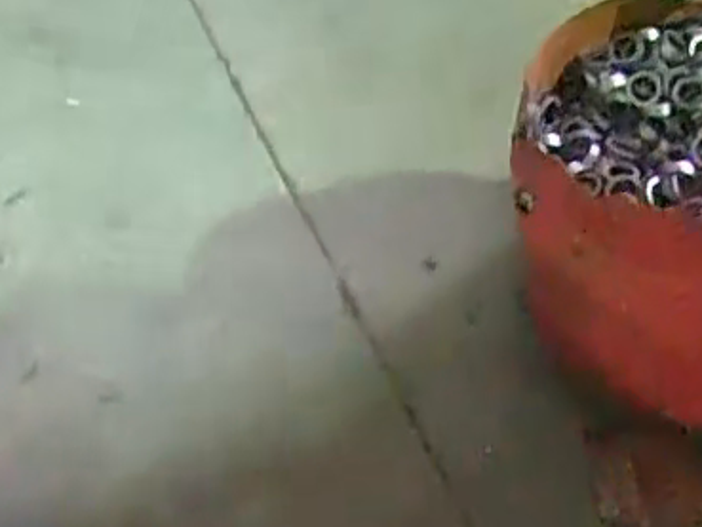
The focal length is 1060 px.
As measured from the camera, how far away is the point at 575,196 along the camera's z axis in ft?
4.62

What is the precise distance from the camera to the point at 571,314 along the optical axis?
5.063 ft

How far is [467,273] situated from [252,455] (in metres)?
0.48

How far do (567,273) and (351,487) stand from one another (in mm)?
617

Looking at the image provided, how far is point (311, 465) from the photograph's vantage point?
185.0cm

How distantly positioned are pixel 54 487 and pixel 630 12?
1121 millimetres

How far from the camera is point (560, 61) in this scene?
143.2 cm

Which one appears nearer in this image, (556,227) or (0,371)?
(556,227)

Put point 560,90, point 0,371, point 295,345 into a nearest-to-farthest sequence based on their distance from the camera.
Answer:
point 560,90
point 0,371
point 295,345

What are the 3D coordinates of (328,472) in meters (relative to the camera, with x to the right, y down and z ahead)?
(-0.039, 0.361, 1.858)

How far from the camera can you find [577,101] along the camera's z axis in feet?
4.76

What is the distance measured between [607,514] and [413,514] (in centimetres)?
37.9

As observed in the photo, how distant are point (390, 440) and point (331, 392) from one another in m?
0.15

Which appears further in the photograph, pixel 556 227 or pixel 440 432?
pixel 440 432

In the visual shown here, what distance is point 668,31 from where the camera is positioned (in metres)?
1.47

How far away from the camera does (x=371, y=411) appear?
187.8 centimetres

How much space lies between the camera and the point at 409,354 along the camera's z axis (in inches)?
74.09

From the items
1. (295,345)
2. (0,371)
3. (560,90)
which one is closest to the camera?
(560,90)

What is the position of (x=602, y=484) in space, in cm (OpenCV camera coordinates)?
(38.8, 34.0, 163.9)

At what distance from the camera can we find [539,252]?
1517 mm

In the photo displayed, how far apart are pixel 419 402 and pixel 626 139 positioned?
2.198ft

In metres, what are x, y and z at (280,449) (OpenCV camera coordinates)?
(-0.119, 0.316, 1.828)
